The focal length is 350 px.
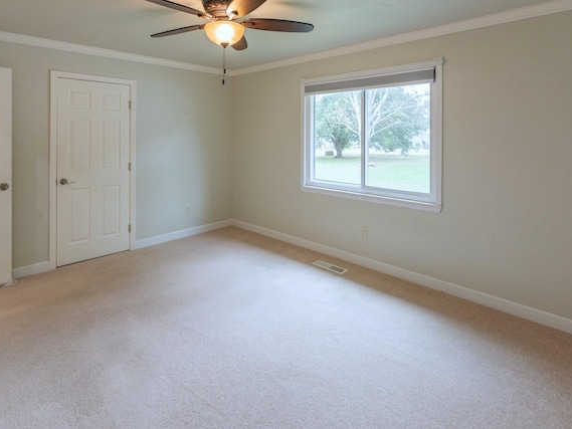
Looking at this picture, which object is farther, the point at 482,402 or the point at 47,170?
the point at 47,170

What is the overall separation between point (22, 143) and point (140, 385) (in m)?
2.90

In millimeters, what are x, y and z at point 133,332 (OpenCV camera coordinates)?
(-1131, 870, 2586)

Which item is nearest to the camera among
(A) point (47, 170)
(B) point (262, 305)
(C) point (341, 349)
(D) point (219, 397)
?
(D) point (219, 397)

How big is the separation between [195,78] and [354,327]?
4.01 m

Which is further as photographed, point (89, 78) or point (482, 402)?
point (89, 78)

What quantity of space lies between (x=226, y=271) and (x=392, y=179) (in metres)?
2.05

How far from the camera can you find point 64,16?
9.41 ft

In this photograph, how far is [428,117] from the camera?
134 inches

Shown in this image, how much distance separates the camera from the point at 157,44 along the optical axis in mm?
3783

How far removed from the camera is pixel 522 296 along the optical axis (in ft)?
9.50

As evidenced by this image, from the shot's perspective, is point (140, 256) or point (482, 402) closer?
point (482, 402)

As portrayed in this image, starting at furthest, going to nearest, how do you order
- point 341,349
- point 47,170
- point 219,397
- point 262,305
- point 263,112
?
point 263,112 → point 47,170 → point 262,305 → point 341,349 → point 219,397

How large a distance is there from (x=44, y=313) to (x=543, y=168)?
4.08 m

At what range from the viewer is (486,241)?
3.07 meters

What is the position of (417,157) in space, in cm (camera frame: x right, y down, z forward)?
(132, -57, 355)

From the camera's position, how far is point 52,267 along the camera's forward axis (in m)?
3.82

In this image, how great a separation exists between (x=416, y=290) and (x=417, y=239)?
0.51m

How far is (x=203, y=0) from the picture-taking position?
7.50ft

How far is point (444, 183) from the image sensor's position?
3.29 metres

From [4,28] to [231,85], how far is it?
2894 millimetres

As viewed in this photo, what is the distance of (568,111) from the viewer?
2578 millimetres

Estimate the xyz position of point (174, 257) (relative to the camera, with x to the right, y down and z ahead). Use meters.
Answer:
(-1.36, 0.52, 4.25)
